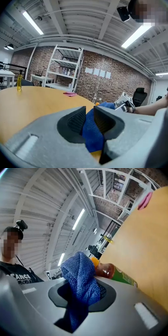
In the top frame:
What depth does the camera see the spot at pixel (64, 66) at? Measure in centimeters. ~202.5 cm
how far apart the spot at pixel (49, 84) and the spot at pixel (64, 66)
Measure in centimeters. ~98.4 cm
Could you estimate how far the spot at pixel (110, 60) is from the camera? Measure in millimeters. ~1966 mm
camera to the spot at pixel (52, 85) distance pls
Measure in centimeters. ~155.8 cm
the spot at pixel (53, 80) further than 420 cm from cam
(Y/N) N
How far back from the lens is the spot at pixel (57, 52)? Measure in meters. ~1.997 m
